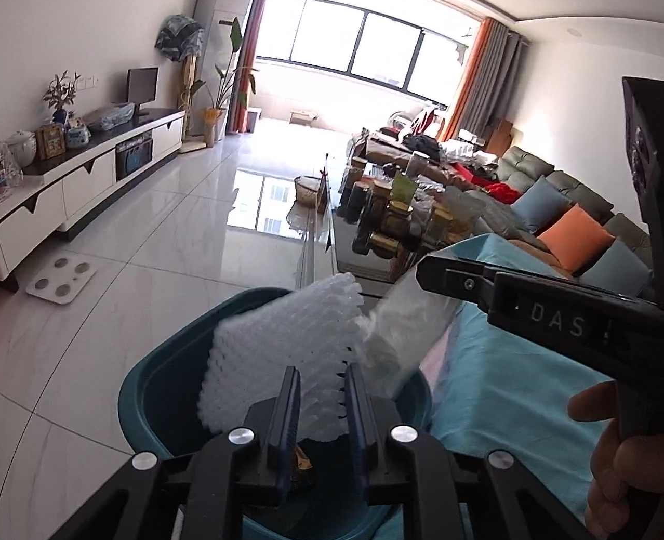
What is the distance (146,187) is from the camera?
1.86m

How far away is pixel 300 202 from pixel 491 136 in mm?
2536

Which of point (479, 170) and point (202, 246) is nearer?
point (202, 246)

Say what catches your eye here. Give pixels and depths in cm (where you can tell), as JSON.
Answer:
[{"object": "teal-clothed table", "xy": [501, 398], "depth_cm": 17.4}, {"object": "teal bin", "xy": [163, 372], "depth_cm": 19.3}, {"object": "crumpled white tissue", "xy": [392, 336]}, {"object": "white foam fruit net", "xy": [283, 341]}]

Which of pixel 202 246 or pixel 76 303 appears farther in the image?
pixel 202 246

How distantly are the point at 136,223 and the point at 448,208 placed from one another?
152.8 centimetres

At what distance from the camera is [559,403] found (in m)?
0.19

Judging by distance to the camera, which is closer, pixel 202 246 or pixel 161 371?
pixel 161 371

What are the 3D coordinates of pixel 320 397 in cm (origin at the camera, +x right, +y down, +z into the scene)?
(-0.5, 5.4, 12.9)

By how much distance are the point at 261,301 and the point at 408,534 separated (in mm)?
239

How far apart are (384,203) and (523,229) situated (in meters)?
1.33

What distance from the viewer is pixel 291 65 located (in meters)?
4.17

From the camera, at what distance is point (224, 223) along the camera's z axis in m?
1.71

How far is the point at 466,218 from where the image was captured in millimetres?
1102

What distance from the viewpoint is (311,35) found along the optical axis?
155.89 inches

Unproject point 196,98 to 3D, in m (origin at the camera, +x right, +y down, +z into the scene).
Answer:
(-1.318, -1.725, 2.624)

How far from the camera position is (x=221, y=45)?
2445mm

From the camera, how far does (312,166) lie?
9.626 feet
